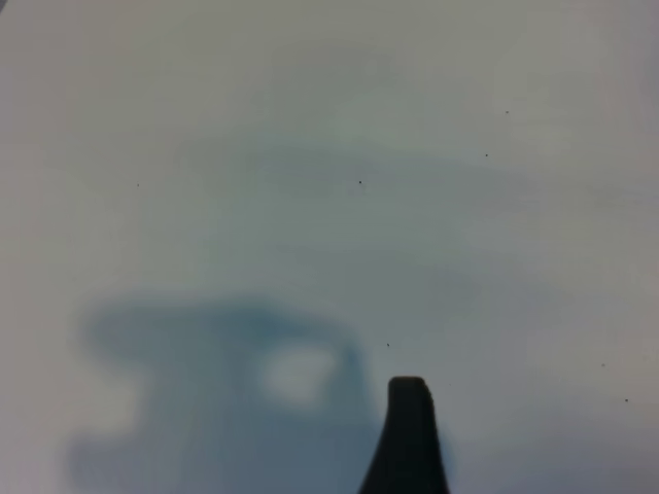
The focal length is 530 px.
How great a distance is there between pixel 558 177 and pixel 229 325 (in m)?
0.21

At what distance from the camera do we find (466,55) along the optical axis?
348 mm

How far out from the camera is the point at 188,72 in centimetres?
33.4

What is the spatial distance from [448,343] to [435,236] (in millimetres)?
59

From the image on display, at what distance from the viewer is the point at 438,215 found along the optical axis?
30.3cm

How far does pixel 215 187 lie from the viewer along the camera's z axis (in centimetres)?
30.4

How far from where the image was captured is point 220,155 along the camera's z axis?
0.31 metres

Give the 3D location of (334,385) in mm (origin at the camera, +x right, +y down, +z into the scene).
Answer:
(-1, 76, 267)

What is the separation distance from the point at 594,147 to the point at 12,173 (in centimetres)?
34.0

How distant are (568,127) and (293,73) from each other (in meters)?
0.17

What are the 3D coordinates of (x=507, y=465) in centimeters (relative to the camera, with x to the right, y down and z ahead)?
(8.2, 11.2, 25.8)

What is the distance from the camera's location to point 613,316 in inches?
11.31

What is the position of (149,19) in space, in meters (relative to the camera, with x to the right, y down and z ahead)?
(-0.121, -0.140, 0.350)

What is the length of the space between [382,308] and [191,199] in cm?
12.3

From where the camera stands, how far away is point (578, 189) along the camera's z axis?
31.4 centimetres

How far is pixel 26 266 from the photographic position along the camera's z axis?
0.28 meters

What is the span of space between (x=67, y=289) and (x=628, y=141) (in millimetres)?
333

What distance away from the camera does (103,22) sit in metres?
0.35
